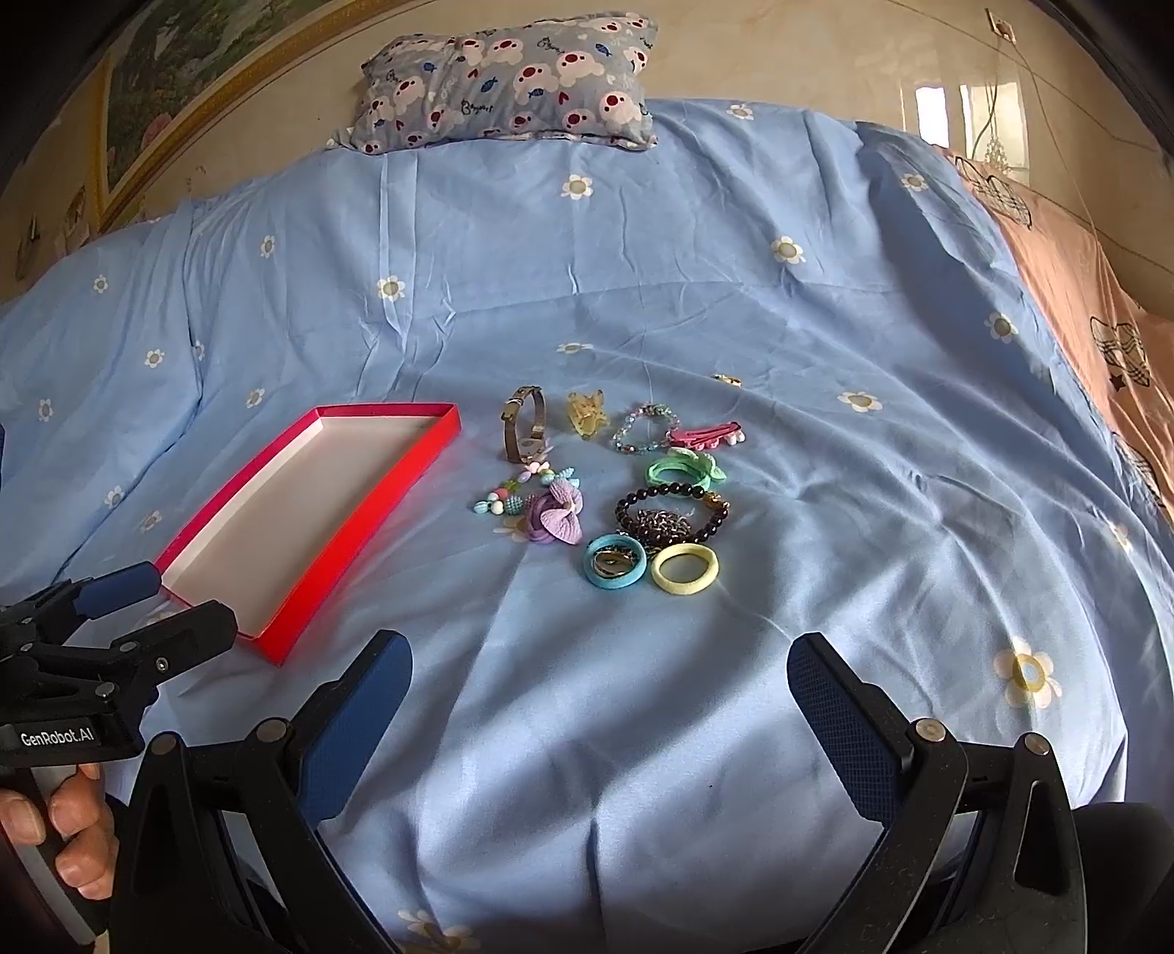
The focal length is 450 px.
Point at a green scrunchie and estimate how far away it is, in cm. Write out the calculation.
Position in the image: (687, 461)
Edges: (650, 465), (722, 471)
Size in the image = sqrt((722 - 650)^2 + (471 - 465)^2) = 72 px
Actual size ≈ 5.1 cm
Depth = focal length * actual size / size in the image = 450 * 5.1 / 72 = 31.9 cm
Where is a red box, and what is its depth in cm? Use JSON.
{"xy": [271, 544], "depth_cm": 30.9}
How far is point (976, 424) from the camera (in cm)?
35.7
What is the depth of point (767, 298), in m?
0.524
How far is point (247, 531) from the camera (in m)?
0.324
